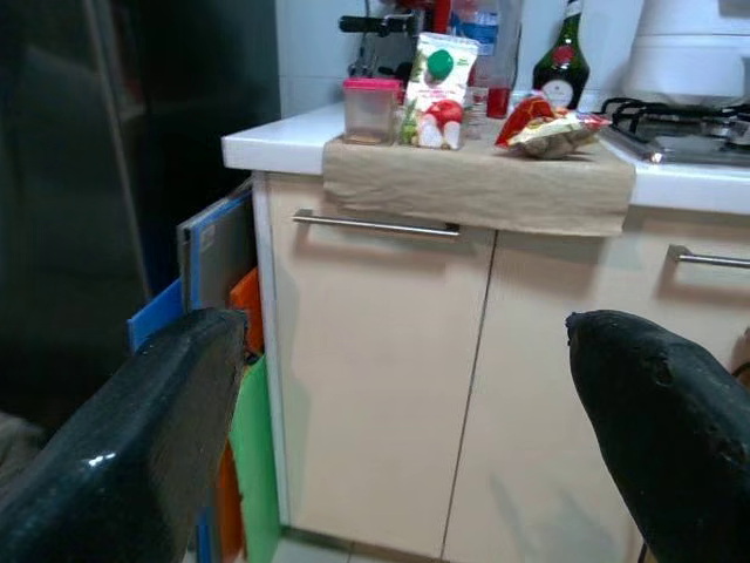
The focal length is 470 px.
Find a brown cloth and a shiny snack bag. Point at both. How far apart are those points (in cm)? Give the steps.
Brown cloth: at (482, 183), depth ≈ 52.3 cm
Shiny snack bag: at (544, 127), depth ≈ 48.0 cm
Offset across the image ≈ 7.3 cm
Depth offset = 52.3 - 48.0 = 4.3 cm
Total distance = sqrt(offset across the image^2 + depth offset^2) = sqrt(7.3^2 + 4.3^2) = 8.5 cm
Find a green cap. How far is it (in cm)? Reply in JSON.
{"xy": [440, 63], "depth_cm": 51.2}
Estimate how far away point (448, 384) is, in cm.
66.8
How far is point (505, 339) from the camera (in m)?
0.62
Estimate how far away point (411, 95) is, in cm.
53.1
